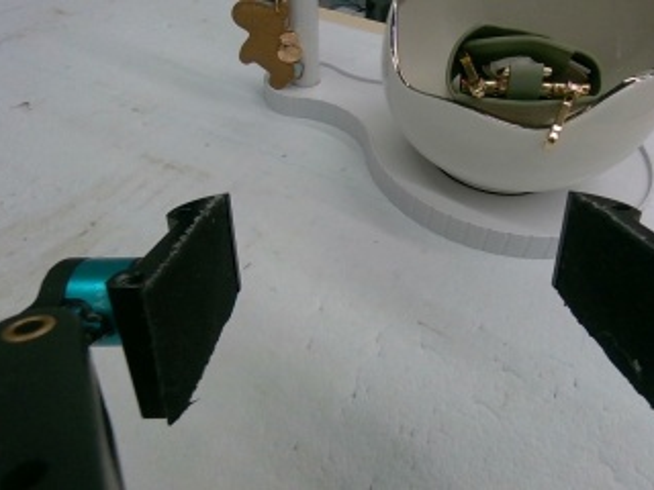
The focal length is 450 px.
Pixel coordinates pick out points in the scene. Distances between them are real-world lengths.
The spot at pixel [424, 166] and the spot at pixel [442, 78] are 5.5 centimeters apart.
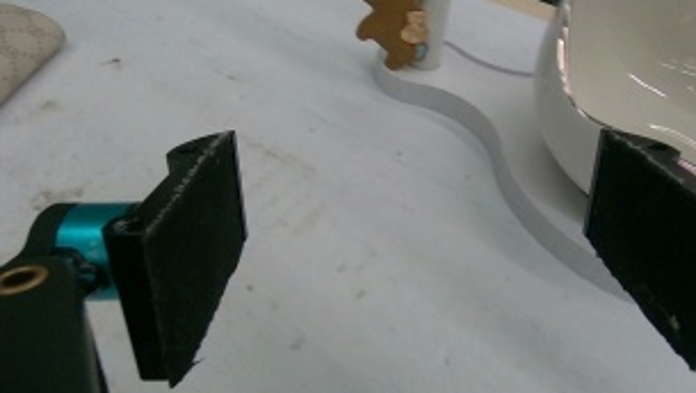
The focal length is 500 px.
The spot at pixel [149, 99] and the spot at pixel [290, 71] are 8.3 centimeters apart.
